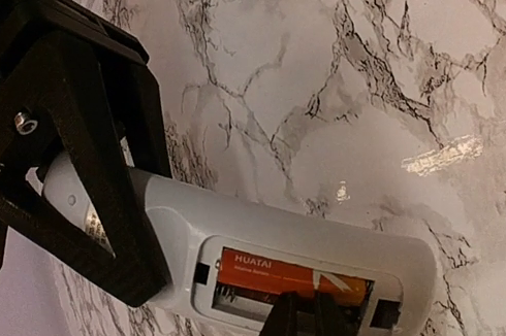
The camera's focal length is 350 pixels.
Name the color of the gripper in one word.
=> Black
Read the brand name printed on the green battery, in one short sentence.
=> The battery is orange, not green, and the brand name on it is HUATAI.
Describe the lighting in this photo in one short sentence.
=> The lighting is fairly dim, with a few bright reflections on the glossy surface.
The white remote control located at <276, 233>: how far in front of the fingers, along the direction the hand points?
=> Around 0.012 m
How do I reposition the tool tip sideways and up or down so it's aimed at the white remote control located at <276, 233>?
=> 0.009 m to the left; 0.020 m up
